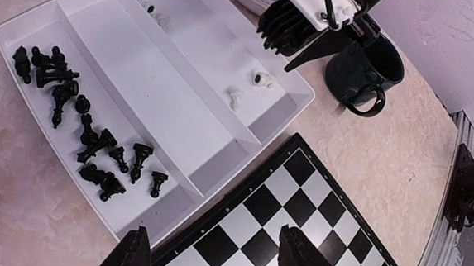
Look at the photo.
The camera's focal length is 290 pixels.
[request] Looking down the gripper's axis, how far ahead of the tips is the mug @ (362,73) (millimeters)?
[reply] That'd be 250 millimeters.
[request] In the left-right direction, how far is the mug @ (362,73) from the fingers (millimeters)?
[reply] Roughly 192 millimeters right.
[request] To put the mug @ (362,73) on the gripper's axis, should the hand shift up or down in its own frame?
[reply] You'd move down.
